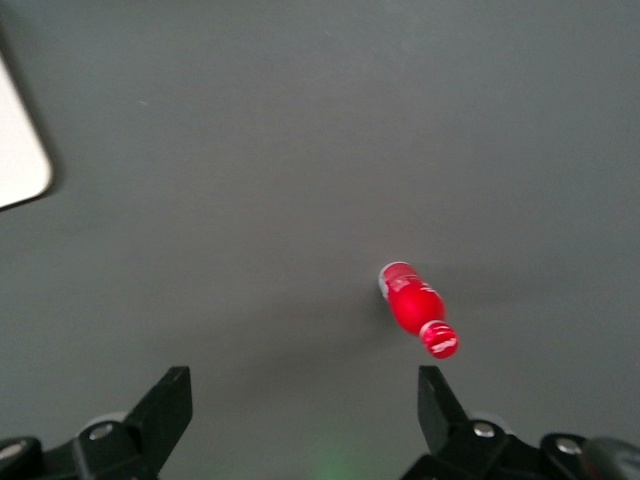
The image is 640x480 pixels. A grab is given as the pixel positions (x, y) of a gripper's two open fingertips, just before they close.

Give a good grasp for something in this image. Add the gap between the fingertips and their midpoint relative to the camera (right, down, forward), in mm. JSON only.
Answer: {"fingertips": [[410, 346], [453, 313]], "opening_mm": 50, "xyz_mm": [100, 83, 356]}

